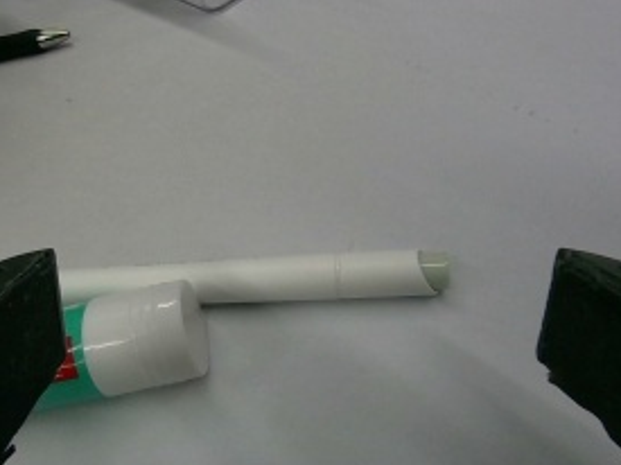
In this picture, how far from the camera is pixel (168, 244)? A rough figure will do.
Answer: About 160 mm.
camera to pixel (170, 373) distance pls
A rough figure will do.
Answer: About 118 mm.
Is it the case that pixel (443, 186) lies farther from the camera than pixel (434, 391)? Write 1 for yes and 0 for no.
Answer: 1
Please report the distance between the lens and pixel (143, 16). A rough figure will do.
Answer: Looks like 253 mm.
